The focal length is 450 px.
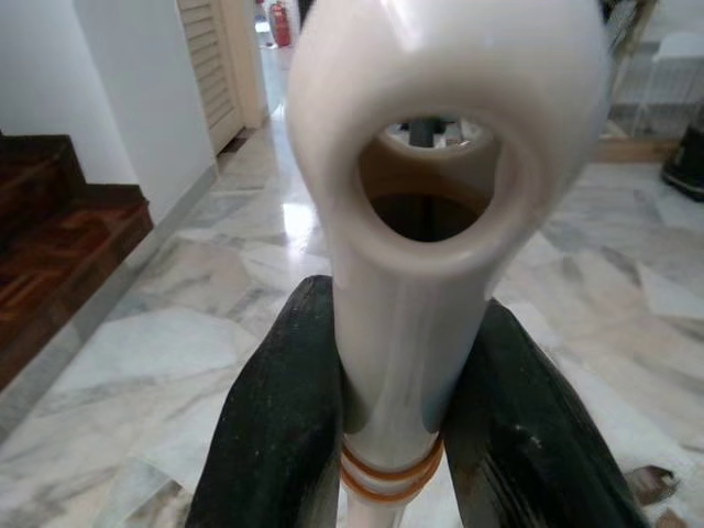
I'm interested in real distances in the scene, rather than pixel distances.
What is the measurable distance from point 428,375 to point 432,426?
0.058ft

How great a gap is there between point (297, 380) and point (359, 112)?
37 millimetres

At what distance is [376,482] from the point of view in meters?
0.09

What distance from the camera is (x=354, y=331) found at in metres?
0.06

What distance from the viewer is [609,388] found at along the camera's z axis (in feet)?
3.16

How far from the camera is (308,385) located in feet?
0.21

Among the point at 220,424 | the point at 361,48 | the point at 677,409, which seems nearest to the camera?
the point at 361,48

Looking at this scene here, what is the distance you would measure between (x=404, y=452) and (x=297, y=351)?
0.03 meters

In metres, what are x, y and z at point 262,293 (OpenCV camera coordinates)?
(-0.270, 0.083, 1.276)

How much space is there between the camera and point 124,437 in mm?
922

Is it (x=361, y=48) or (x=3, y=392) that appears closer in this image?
(x=361, y=48)

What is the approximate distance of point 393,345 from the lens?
2.41 inches

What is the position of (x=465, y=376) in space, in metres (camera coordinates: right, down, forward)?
(0.018, 0.018, 0.072)

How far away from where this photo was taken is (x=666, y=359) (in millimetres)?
1029

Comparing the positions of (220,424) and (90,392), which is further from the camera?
(90,392)

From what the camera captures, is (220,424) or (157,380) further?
(157,380)

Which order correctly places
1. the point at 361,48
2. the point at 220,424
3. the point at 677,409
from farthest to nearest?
1. the point at 677,409
2. the point at 220,424
3. the point at 361,48

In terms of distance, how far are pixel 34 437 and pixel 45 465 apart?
0.08 metres

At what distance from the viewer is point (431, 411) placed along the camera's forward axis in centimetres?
7.4

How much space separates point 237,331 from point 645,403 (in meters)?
0.94

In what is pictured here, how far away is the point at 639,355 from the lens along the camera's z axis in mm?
1037

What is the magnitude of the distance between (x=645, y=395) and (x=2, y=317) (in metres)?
1.40

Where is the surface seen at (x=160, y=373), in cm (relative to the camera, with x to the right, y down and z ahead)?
(-46.3, 25.7, 104.8)
